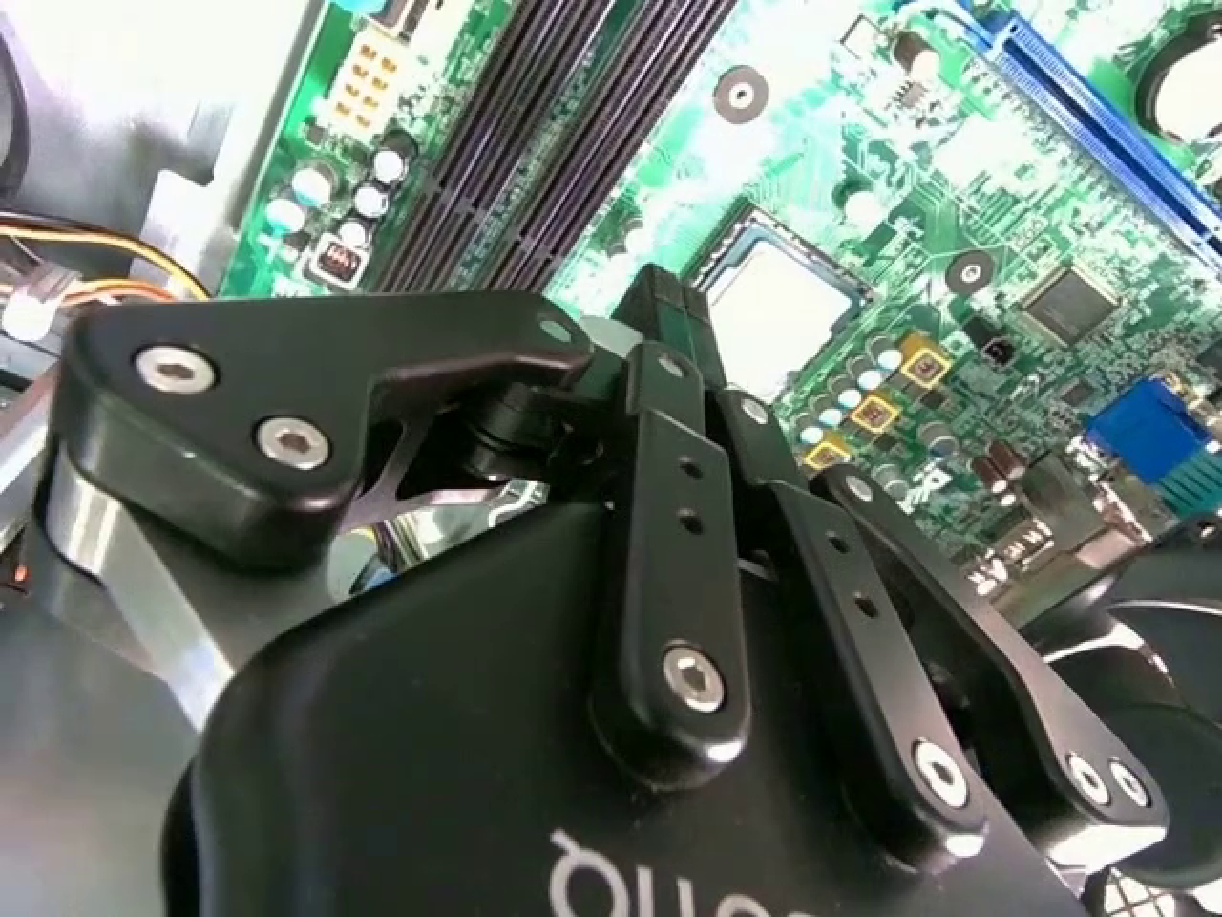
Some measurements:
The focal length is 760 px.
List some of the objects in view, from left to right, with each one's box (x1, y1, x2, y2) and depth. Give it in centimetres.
1. orange wire: [65, 279, 178, 306]; 16.9 cm
2. green motherboard: [221, 0, 1222, 569]; 19.2 cm

